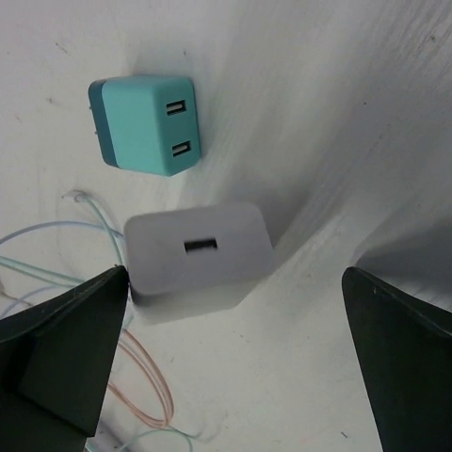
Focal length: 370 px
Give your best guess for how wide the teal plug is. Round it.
The estimated width of the teal plug is 5 centimeters.
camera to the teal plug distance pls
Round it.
The depth of the teal plug is 15 centimeters.
